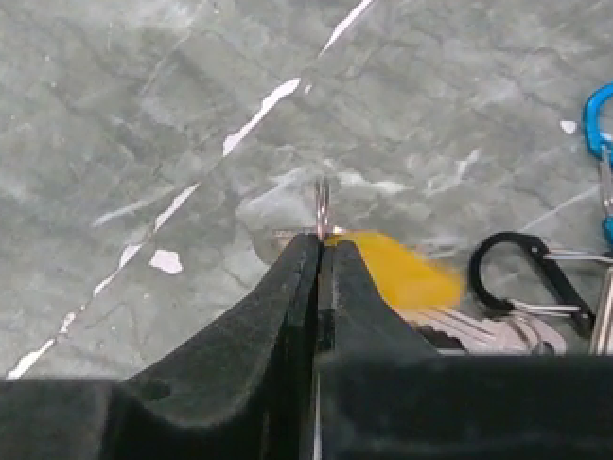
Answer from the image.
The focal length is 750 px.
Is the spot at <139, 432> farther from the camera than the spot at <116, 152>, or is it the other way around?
The spot at <116, 152> sits farther back.

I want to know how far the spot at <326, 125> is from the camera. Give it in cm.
It's about 21.4 centimeters away.

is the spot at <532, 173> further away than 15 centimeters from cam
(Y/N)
Y

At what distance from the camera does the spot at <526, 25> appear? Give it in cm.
I'd say 21.4 centimeters.

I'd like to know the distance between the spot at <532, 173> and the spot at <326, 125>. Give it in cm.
Around 6.1 centimeters.

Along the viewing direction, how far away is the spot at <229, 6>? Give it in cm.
The spot at <229, 6> sits about 21.6 centimeters away.

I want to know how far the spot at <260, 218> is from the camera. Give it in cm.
Looks like 21.3 centimeters.

